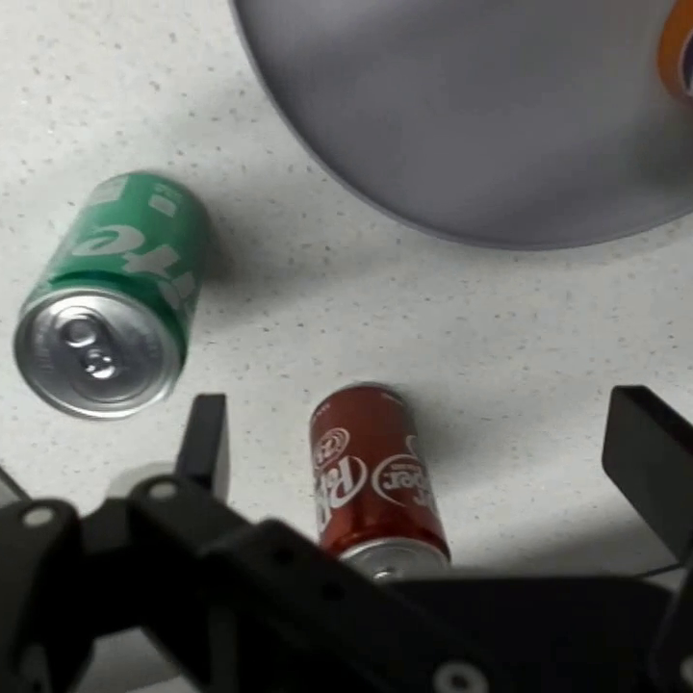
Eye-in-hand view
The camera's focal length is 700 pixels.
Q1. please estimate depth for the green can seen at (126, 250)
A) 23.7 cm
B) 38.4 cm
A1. A

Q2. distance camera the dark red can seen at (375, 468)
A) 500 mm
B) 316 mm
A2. B

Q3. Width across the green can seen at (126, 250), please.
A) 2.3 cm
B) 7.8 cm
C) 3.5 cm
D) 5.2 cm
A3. D

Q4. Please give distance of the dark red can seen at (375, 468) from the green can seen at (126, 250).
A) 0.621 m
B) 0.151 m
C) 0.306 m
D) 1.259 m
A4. B

